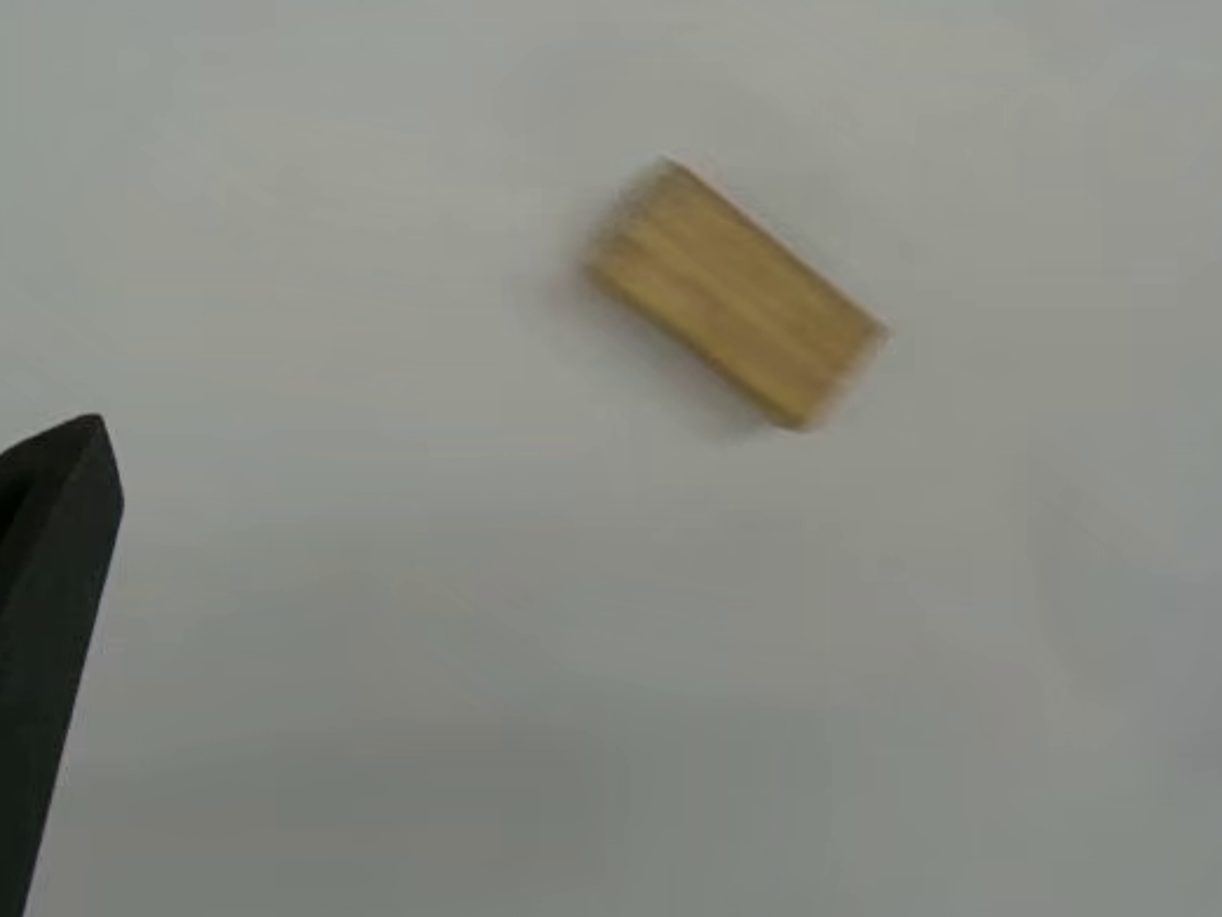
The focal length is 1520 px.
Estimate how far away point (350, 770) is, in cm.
35.9
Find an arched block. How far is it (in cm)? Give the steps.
Pixel: (732, 291)
Opposite edges: (614, 207), (846, 390)
Size in pixels = √((846 - 614)² + (390 - 207)²) = 295 px
Actual size ≈ 6.4 cm
Depth = focal length · actual size / size in pixels = 1520 · 6.4 / 295 = 33.0 cm
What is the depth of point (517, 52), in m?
0.346
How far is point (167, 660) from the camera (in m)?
0.351
